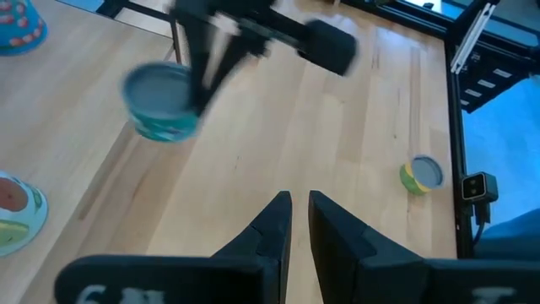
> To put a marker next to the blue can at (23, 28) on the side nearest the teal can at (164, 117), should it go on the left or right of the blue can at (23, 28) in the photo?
right
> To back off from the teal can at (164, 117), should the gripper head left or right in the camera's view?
right
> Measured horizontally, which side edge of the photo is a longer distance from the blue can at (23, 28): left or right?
right
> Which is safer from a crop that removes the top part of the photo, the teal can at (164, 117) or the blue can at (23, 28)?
the teal can
